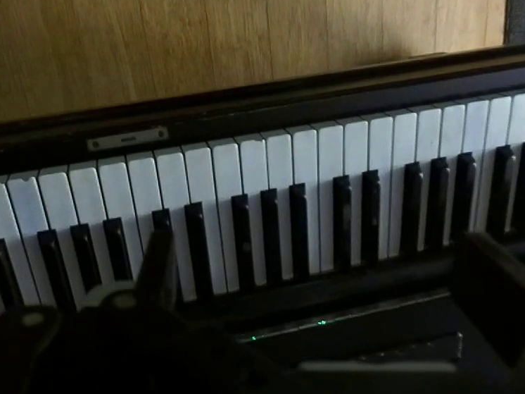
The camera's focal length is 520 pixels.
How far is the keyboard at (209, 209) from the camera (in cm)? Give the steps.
Actual size ≈ 20.6 cm
Edges: (191, 96), (226, 316)
Size in pixels = √((226 - 191)² + (316 - 96)²) = 223 px
Depth = focal length × actual size / size in pixels = 520 × 20.6 / 223 = 48.0 cm
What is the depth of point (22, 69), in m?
1.089
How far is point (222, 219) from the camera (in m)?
0.459
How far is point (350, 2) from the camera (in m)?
1.165
